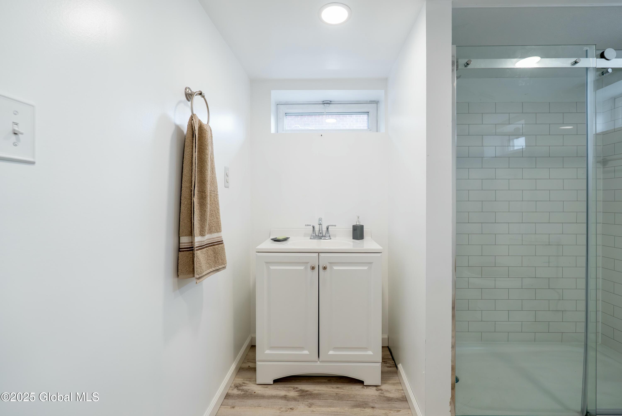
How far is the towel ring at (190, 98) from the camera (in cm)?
115.0
